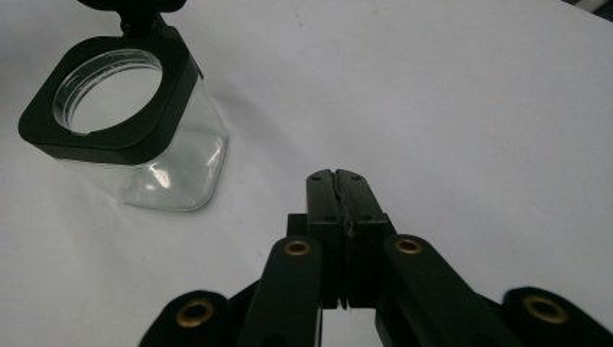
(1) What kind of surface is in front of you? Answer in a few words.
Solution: A plain white surface
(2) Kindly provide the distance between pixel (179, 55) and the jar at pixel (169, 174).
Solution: approx 3.4 inches
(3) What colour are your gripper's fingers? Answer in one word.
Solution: Black
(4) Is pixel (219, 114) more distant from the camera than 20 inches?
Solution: No.
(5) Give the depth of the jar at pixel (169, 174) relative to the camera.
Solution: Estimated at 8.4 inches.
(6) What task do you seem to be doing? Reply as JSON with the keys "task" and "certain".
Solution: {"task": "working with an open clear jar, perhaps to close its lid", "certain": false}
